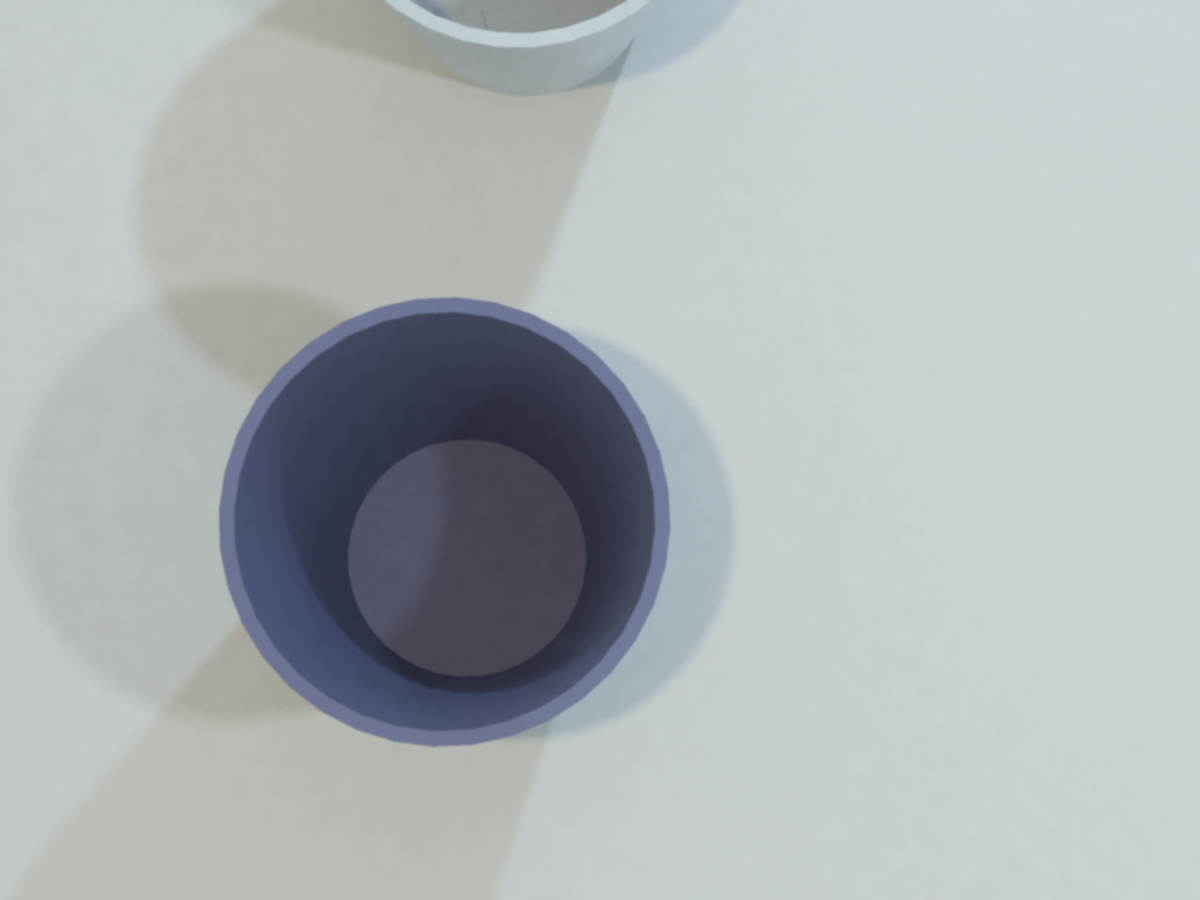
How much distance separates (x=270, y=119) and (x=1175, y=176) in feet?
0.717

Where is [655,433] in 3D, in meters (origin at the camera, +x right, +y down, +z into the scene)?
(0.013, -0.004, 0.551)

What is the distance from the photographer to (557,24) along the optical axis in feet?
1.836

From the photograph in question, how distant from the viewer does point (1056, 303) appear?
1.825 feet

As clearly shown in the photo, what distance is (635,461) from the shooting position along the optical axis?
0.464 meters

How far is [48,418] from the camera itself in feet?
1.806

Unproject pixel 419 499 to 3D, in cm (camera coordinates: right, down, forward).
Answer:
(-4.2, 1.2, 54.5)

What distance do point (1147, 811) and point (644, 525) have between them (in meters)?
0.157

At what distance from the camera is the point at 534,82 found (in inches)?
21.10

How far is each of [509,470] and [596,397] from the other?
0.272ft

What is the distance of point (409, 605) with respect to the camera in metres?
0.542

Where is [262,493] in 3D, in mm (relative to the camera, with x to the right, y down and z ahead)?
(-68, 9, 470)

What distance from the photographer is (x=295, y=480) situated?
490 mm

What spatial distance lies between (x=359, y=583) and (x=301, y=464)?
2.36 inches

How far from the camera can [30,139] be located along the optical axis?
0.559 metres

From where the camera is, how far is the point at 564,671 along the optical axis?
1.565 ft

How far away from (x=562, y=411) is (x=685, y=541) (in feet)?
0.219

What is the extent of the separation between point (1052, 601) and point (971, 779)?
0.151 ft
